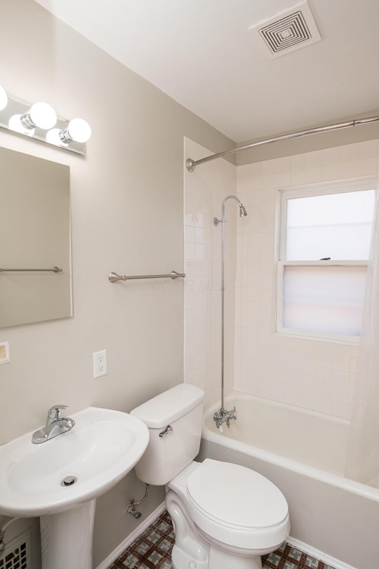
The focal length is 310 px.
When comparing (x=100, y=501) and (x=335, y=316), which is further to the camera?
(x=335, y=316)

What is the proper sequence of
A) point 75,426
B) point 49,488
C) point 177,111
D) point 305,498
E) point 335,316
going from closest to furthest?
1. point 49,488
2. point 75,426
3. point 305,498
4. point 177,111
5. point 335,316

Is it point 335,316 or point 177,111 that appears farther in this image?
point 335,316

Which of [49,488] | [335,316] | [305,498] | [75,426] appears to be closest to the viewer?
[49,488]

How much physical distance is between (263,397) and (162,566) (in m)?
1.33

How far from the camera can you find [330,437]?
219cm

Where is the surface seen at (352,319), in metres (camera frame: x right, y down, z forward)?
(1.16, 0.25, 2.23)

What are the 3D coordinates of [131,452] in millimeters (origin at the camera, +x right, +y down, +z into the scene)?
(-206, 600, 1120)

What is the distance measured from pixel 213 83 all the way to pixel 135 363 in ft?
5.24

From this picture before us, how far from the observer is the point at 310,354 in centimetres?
232

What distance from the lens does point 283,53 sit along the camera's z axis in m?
1.48

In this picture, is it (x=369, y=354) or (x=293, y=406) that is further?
(x=293, y=406)

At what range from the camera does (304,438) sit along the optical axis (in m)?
2.28

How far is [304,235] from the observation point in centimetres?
243

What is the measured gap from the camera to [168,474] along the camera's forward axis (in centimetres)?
158

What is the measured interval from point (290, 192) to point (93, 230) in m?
1.66

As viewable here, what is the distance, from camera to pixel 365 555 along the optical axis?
4.98 ft

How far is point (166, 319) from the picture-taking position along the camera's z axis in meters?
1.91

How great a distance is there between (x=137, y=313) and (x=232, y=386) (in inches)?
55.4

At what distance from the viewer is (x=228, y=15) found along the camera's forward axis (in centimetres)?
126

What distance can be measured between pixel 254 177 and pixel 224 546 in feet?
7.65

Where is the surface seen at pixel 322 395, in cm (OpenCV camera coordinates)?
(97, 81, 229)

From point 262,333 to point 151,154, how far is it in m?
1.60
